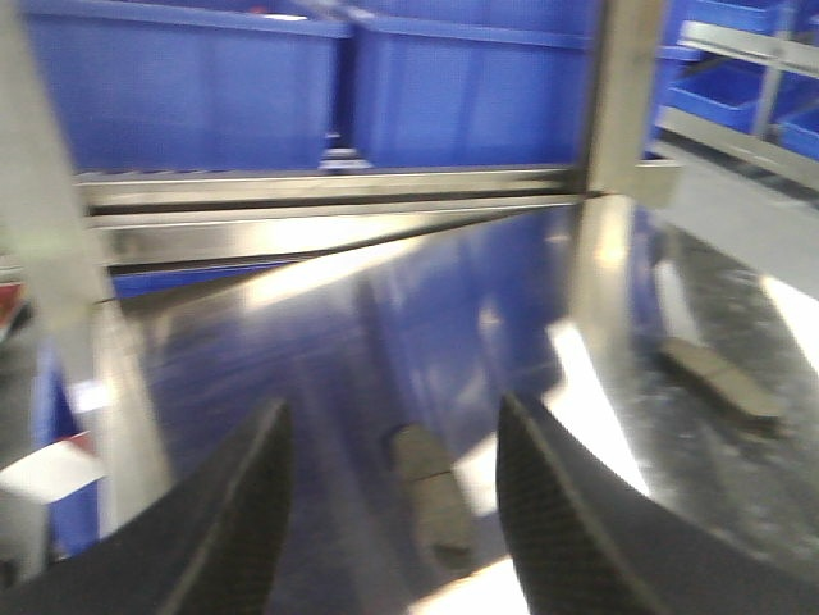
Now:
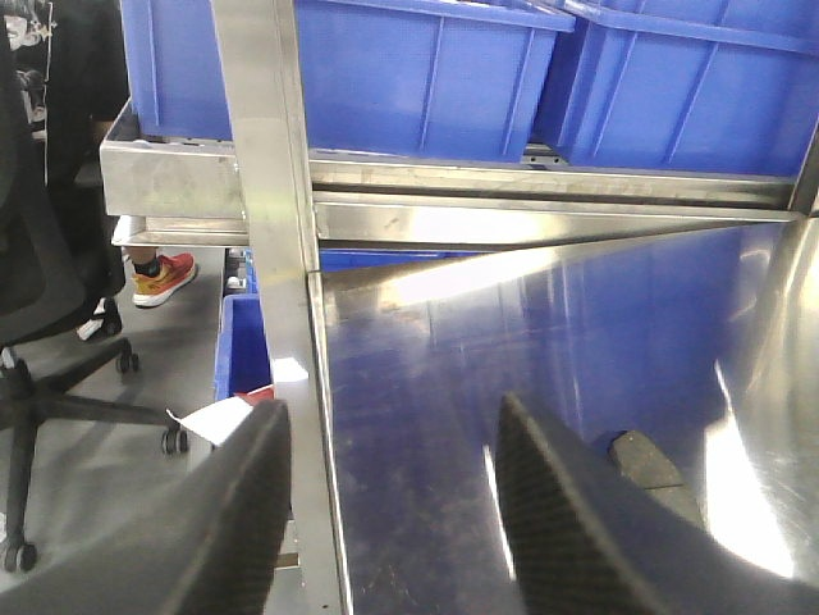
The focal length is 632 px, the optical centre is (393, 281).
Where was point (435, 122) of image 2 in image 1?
[224, 133]
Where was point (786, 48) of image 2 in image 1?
[551, 43]
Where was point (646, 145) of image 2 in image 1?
[439, 142]
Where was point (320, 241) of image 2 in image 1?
[111, 268]
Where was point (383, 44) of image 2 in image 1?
[155, 55]
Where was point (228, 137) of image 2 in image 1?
out of view
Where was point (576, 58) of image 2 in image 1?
[361, 62]
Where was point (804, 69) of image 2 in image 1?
[567, 63]
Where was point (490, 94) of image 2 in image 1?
[280, 102]
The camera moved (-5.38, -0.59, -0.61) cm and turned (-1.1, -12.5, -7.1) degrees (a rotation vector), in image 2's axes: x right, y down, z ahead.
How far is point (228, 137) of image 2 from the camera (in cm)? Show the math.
Match in image 1: out of view, so can't triangulate
Estimated depth ≈ 70.7 cm
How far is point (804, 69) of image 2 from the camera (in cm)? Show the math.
Match in image 1: (567, 63)
Lens distortion: small
Corrected for the turn = (567, 63) rotated by (1.1, 12.5, 7.1) degrees = (760, 62)
Parallax in x = 760 - 804 = -44 px
Pixels from centre = 760 - 393 = 367 px
Depth = (focal length · move right - pixels from centre · move ahead) / parallax = (632 · (-5.38) - 367 · (-0.61)) / (-44) = (-3400.16 - (-223.87)) / (-44) = -3176.29 / (-44) = 72.2 cm
